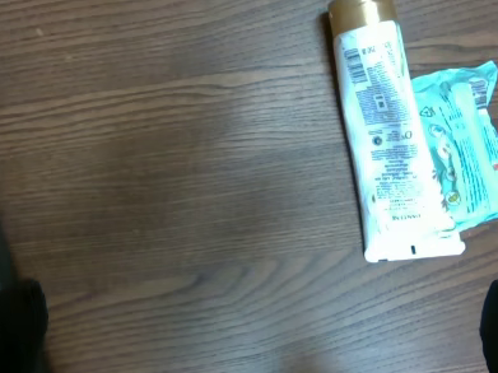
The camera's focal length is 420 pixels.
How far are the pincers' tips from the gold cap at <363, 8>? 25.4 centimeters.
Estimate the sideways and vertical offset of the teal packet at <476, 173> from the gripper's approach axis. Right: 17.1 centimeters, then down: 8.0 centimeters.
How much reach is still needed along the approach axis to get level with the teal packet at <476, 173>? 21.0 centimeters.
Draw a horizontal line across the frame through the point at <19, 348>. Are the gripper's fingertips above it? Yes.
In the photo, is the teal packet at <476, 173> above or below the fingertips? Above.
